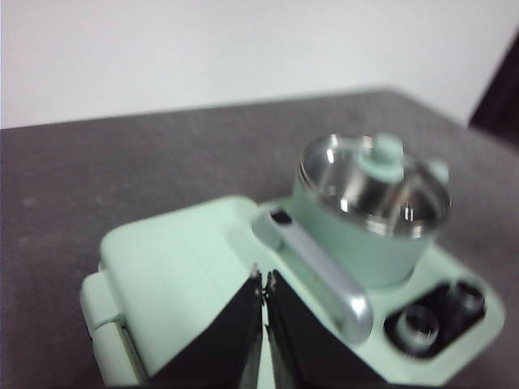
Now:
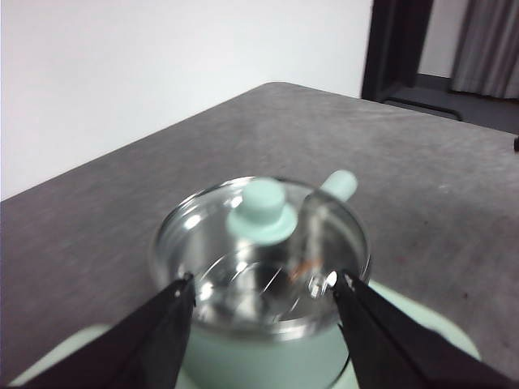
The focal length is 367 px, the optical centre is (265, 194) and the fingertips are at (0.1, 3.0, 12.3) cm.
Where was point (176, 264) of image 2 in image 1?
[311, 176]
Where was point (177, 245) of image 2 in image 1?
[315, 164]
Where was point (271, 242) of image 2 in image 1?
[383, 179]
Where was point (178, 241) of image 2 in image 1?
[316, 162]
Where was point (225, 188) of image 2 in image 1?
[358, 139]
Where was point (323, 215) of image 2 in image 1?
[416, 184]
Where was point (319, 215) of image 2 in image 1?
[412, 183]
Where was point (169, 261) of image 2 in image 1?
[308, 171]
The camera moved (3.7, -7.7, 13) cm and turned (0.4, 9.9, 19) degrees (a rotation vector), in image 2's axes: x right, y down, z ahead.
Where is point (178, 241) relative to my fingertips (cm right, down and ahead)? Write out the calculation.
Match in image 1: (316, 162)
Lens distortion: small
Corrected for the turn = (316, 162) rotated by (-0.4, -9.9, -19) degrees = (241, 160)
Parallax in y = 160 − 241 = -81 px
Pixels from centre = 160 − 194 = -34 px
Depth = (focal length × move down − pixels from centre × move ahead) / parallax = (367 × (-7.7) − (-34) × 13) / (-81) = (-2825.9 − (-442)) / (-81) = -2383.9 / (-81) = 29.4 cm
Right of the camera = (x − centre x) × depth / focal length = (178 − 265) × 29.4 / 367 = -7.0 cm
Down from the camera = (y − centre y) × depth / focal length = (241 − 194) × 29.4 / 367 = 3.8 cm
Offset = (right, down, depth) − fingertips = (-7.0, 3.8, 29.4) − (0.1, 3.0, 12.3) = (-7.1, 0.8, 17.1) cm
Is that point where the fingertips would close? no
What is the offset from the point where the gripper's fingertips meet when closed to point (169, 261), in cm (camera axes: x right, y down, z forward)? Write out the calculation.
Match in image 1: (308, 171)
Lens distortion: small
Corrected for the turn = (308, 171) rotated by (-0.4, -9.9, -19) degrees = (236, 171)
Parallax in y = 171 − 261 = -90 px
Pixels from centre = 171 − 194 = -23 px
Depth = (focal length × move down − pixels from centre × move ahead) / parallax = (367 × (-7.7) − (-23) × 13) / (-90) = (-2825.9 − (-299)) / (-90) = -2526.9 / (-90) = 28.1 cm
Right of the camera = (x − centre x) × depth / focal length = (169 − 265) × 28.1 / 367 = -7.4 cm
Down from the camera = (y − centre y) × depth / focal length = (261 − 194) × 28.1 / 367 = 5.1 cm
Offset = (right, down, depth) − fingertips = (-7.4, 5.1, 28.1) − (0.1, 3.0, 12.3) = (-7.5, 2.1, 15.8) cm
Is that point where the fingertips would close? no
